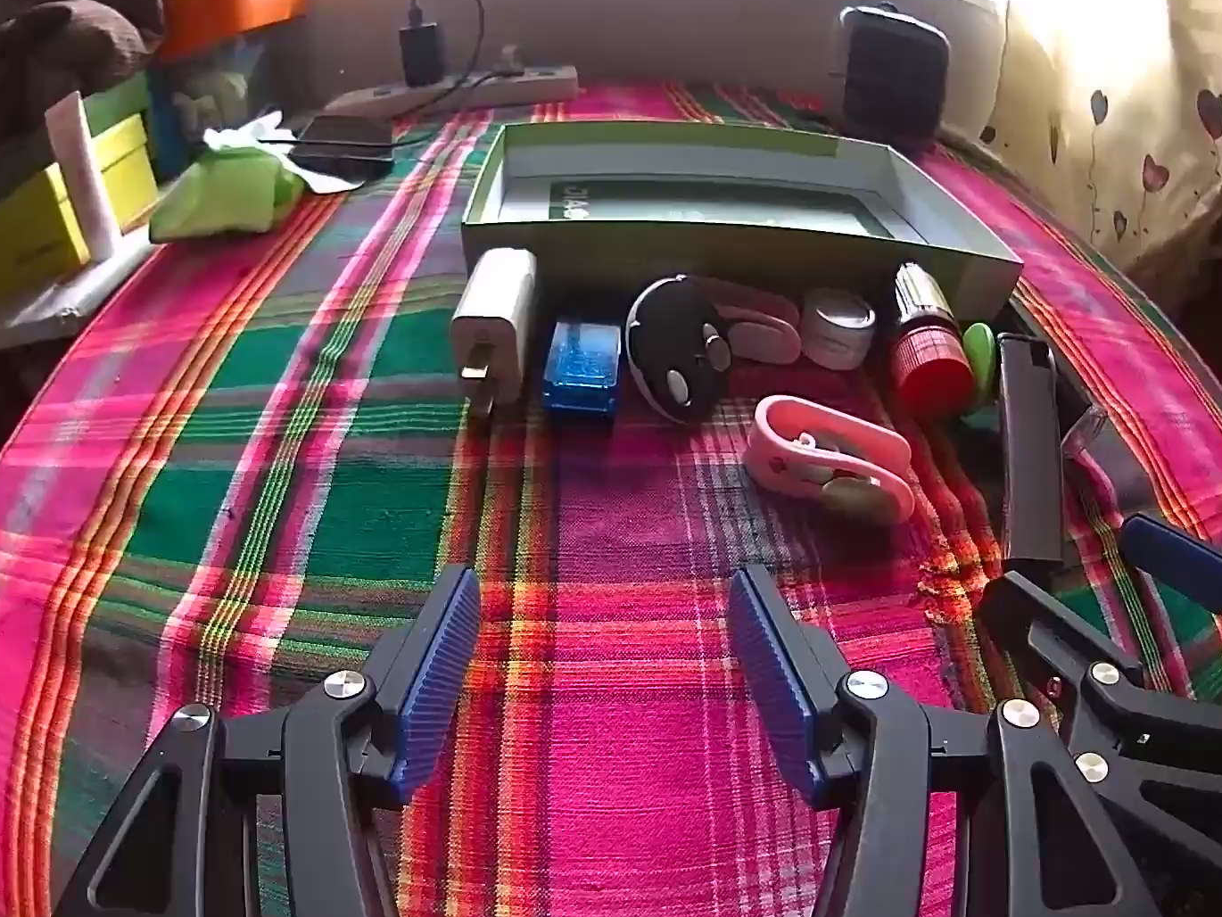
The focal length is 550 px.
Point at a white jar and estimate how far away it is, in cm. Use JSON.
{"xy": [837, 326], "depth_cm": 17.2}
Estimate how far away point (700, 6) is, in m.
0.491
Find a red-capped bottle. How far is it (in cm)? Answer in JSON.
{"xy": [925, 353], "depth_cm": 15.1}
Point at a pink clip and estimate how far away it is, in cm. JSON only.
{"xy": [828, 460], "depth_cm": 13.2}
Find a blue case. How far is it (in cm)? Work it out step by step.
Position in the image: (581, 363)
Edge pixels: (545, 364), (620, 372)
Size in the image = sqrt((620 - 545)^2 + (372 - 364)^2) = 75 px
Real size: about 2.2 cm
Depth = focal length * real size / size in the image = 550 * 2.2 / 75 = 16.1 cm
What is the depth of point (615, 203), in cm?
26.6
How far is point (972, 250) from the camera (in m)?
0.220
